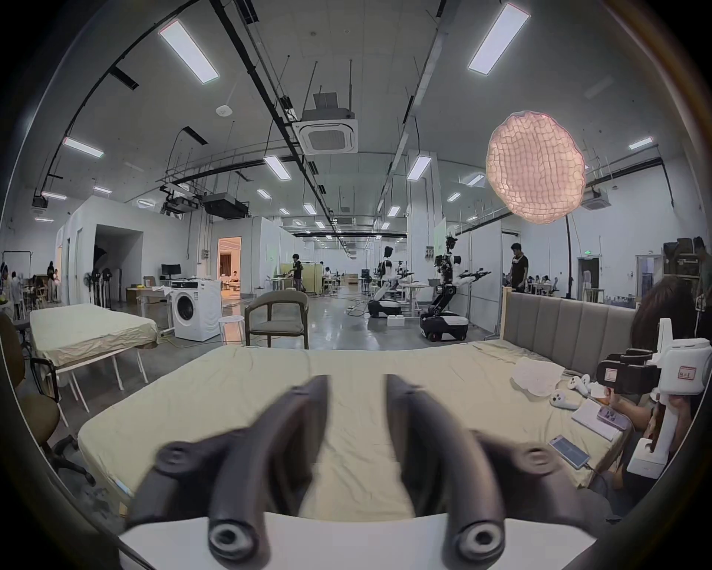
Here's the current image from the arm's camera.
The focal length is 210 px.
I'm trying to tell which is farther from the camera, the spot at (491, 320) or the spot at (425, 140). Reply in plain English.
When the spot at (491, 320) and the spot at (425, 140) are compared by camera distance, the farther is the spot at (425, 140).
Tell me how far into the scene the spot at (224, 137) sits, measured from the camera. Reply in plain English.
The spot at (224, 137) lies at roughly 4.63 metres from the camera.
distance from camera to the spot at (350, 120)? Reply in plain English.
The depth at the spot at (350, 120) is 2.59 metres.
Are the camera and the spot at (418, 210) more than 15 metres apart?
nope
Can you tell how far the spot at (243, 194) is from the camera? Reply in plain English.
The estimated depth of the spot at (243, 194) from the camera is 7.14 metres.
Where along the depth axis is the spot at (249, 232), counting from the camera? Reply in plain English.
The range from the camera to the spot at (249, 232) is 7.04 metres.
